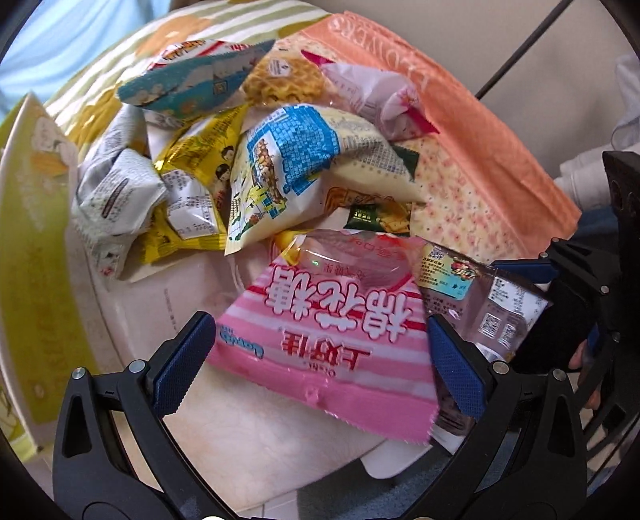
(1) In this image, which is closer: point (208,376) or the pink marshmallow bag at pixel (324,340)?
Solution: pink marshmallow bag at pixel (324,340)
